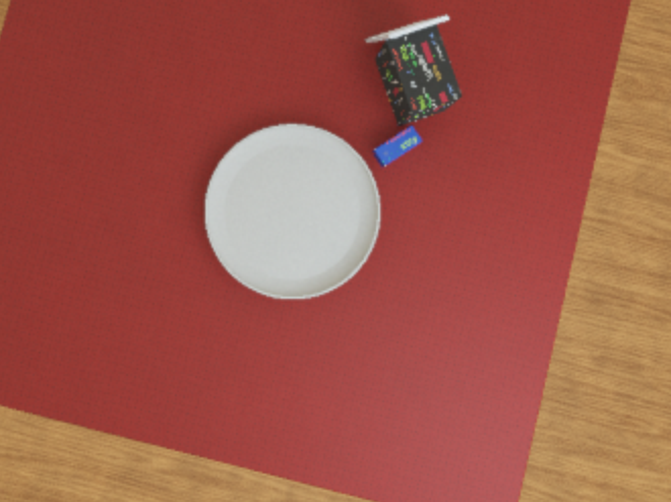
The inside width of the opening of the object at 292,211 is 7.7 inches.
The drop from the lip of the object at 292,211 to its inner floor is 0.5 inches.
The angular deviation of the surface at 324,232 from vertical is 90°.
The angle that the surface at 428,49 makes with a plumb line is 90°.
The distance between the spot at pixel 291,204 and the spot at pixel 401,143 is 5.7 inches.
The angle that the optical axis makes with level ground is 84°.
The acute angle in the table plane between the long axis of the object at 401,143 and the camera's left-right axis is 34°.
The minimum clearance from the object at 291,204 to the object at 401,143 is 0.7 inches.
